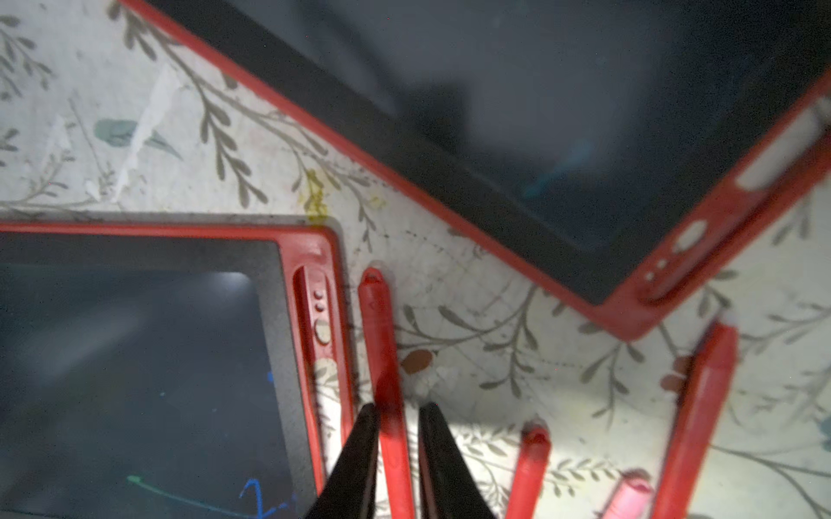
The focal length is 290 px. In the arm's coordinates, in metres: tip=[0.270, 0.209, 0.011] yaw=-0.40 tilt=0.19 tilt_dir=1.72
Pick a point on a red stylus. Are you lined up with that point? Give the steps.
Red stylus: at (714, 364)
Spot straight below the gripper: (405, 420)
Gap right in the image: about 0.082 m
Gap up in the image: about 0.028 m
Image right, in the arm's axes = (cos(yaw), sin(yaw)) = (cos(-0.40), sin(-0.40)) = (0.921, -0.389)
Image up, in the arm's axes = (-sin(yaw), cos(yaw)) = (0.389, 0.921)
Move = gap right * image right + gap up * image up = 0.082 * (0.921, -0.389) + 0.028 * (0.389, 0.921) = (0.086, -0.006) m
Target = tip + move = (0.270, 0.209) + (0.086, -0.006) = (0.356, 0.203) m
Length of the move = sqrt(0.086^2 + (-0.006)^2) = 0.086 m
Lined up (within 0.02 m)? 0.086 >= 0.02, so no
